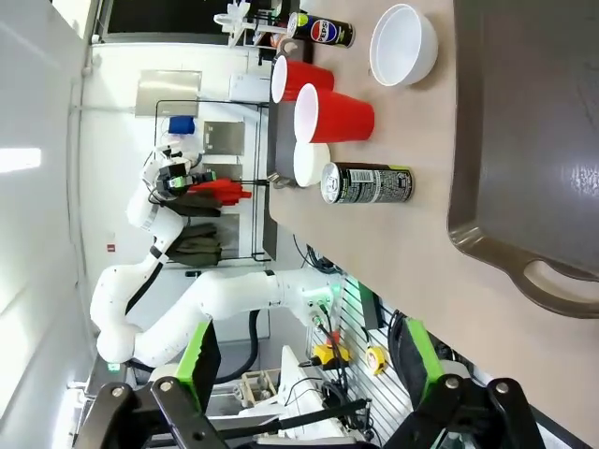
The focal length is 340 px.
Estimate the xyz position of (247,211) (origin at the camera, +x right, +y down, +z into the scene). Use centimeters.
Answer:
(-70.0, -25.2, 446.1)

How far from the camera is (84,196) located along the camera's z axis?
11.998 feet

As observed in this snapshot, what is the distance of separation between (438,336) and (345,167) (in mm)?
240

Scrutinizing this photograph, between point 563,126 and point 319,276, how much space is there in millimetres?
832

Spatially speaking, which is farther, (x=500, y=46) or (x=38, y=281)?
(x=38, y=281)

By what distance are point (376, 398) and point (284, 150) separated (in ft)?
2.336

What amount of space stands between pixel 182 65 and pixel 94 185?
1820 millimetres

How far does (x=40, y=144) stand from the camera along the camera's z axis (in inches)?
99.84

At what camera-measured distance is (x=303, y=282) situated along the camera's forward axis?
987 millimetres

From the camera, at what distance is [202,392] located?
0.104 metres

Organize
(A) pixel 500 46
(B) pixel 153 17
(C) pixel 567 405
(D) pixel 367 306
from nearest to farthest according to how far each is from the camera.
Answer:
1. (C) pixel 567 405
2. (A) pixel 500 46
3. (D) pixel 367 306
4. (B) pixel 153 17

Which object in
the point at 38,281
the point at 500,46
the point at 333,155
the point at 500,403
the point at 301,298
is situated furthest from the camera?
the point at 38,281

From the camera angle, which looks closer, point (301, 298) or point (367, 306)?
point (367, 306)

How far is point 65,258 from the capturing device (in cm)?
332.5

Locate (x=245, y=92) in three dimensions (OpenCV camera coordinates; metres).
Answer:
(-0.658, -1.668, 3.822)

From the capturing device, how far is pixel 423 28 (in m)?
0.330

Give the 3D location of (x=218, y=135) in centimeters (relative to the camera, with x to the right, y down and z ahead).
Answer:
(-101.5, -118.7, 402.1)

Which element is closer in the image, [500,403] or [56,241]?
[500,403]

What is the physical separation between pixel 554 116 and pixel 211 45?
420.1 centimetres

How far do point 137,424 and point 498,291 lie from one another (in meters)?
0.337

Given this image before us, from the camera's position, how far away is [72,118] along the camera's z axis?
3.210 m

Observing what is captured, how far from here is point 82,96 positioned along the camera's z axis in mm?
3349

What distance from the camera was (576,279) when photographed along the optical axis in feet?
0.706
